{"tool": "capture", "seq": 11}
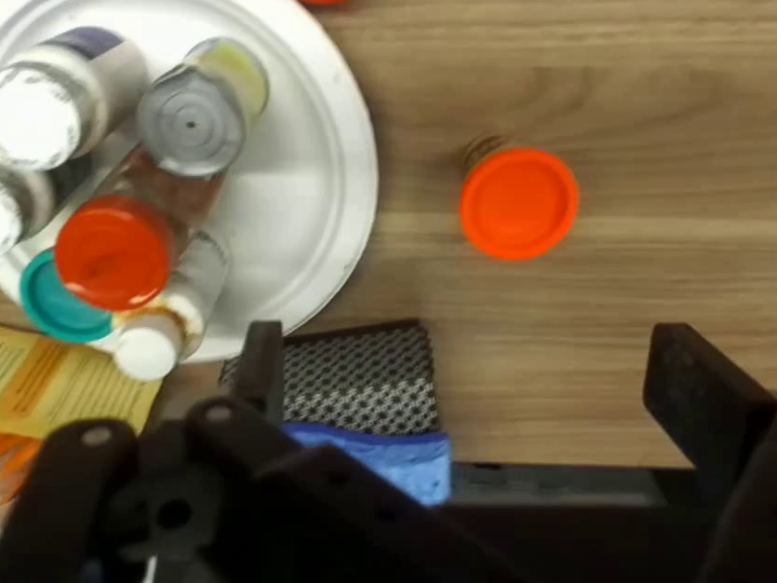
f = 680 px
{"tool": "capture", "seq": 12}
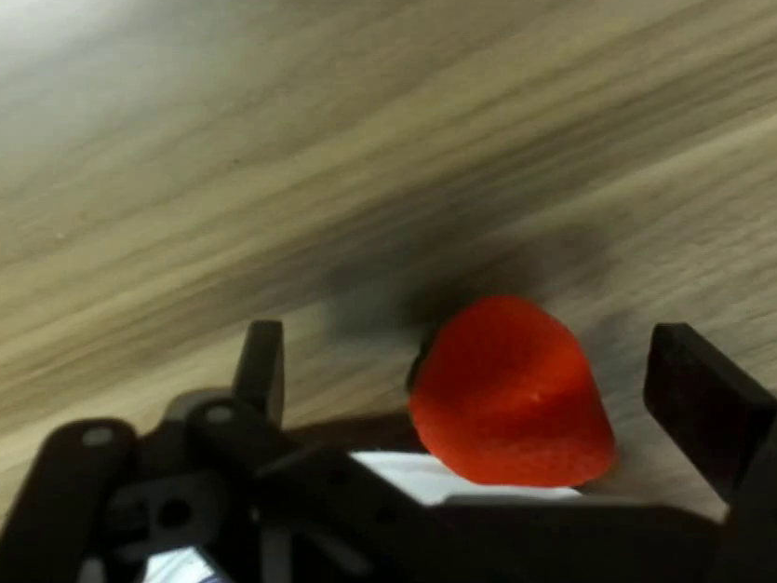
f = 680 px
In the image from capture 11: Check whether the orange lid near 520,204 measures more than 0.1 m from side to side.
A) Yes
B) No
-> B
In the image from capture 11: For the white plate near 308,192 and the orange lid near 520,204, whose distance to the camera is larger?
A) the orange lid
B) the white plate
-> B
